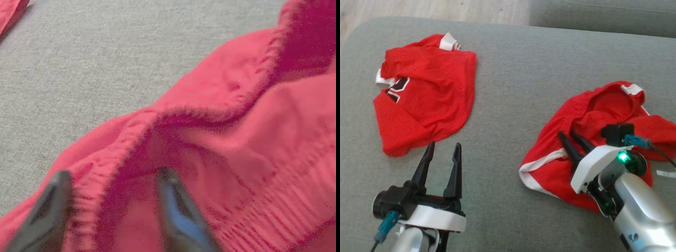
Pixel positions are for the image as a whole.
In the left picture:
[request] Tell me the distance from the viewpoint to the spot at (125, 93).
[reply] 0.173m
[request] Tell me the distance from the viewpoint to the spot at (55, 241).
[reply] 0.076m
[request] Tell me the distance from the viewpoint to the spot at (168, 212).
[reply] 0.085m
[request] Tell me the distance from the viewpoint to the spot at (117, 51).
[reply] 0.201m
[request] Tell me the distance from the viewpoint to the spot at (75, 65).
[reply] 0.204m
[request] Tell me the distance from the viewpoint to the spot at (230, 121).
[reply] 0.109m
